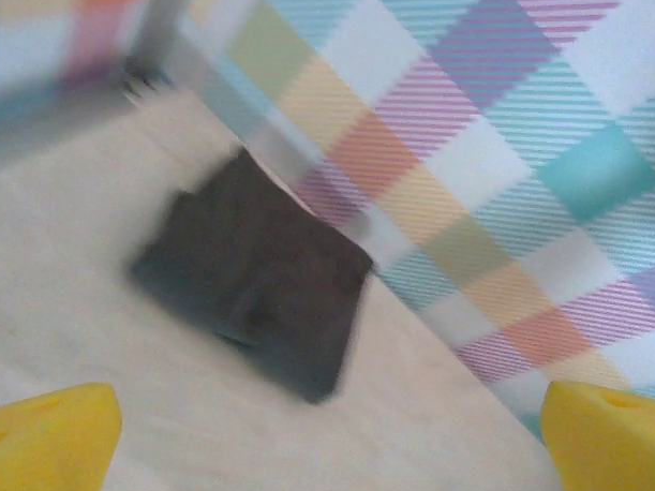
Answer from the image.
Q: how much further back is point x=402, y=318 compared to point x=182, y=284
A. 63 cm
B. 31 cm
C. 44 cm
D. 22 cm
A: D. 22 cm
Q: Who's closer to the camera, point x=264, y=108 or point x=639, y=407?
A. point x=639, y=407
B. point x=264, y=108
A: A. point x=639, y=407
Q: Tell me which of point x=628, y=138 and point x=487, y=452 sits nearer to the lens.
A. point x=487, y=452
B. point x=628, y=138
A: B. point x=628, y=138
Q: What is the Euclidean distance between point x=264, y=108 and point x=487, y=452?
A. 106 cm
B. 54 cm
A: B. 54 cm
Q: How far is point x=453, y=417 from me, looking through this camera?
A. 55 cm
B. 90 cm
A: A. 55 cm
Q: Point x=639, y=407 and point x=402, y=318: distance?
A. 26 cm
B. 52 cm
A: B. 52 cm
